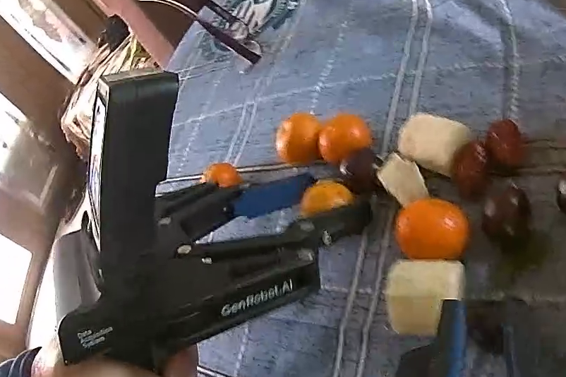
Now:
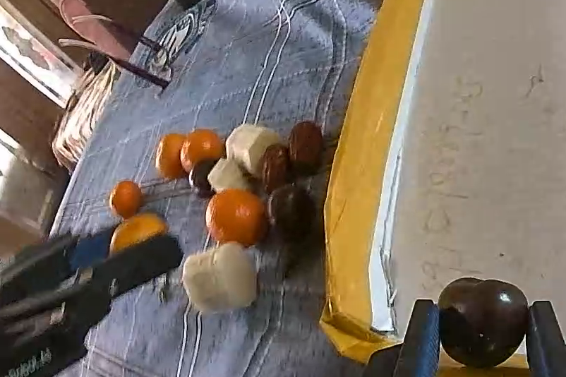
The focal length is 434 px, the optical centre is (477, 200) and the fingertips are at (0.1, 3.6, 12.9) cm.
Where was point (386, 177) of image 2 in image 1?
out of view
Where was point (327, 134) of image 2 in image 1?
[524, 134]
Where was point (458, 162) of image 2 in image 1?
out of view
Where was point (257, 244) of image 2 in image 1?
[463, 255]
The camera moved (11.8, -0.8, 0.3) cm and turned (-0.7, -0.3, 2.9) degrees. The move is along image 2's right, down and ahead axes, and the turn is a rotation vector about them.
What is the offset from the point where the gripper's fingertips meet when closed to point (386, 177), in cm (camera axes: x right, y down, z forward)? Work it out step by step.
Same point in image 1: out of view, so can't triangulate
Depth by eye ≈ 20.7 cm
Right of the camera = (x - centre x) · depth / focal length = (386 - 477) · 20.7 / 434 = -4.3 cm
Down from the camera = (y - centre y) · depth / focal length = (177 - 200) · 20.7 / 434 = -1.1 cm
From the fingertips = (right, down, depth) - fingertips = (-4.3, -1.1, 20.7) - (0.1, 3.6, 12.9) = (-4.4, -4.7, 7.8) cm
Would the fingertips close on that exact spot? no
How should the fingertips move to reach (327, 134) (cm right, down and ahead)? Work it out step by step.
Same point in image 1: (524, 134)
Lens distortion: small
Corrected for the turn = (524, 134) rotated by (0.7, 0.3, -2.9) degrees = (523, 126)
Disparity in x = 523 - 327 = 196 px
Pixels from centre = 523 - 477 = 46 px
Depth = (focal length · move right - pixels from centre · move ahead) / disparity = (434 · 11.8 - 46 · 0.3) / 196 = (5121.2 - 13.8) / 196 = 5107.4 / 196 = 26.1 cm
Right of the camera ≈ -9.5 cm
Down from the camera ≈ -4.2 cm
From the fingertips = (right, down, depth) - fingertips = (-9.5, -4.2, 26.1) - (0.1, 3.6, 12.9) = (-9.6, -7.8, 13.2) cm
Would the fingertips close on that exact spot? no
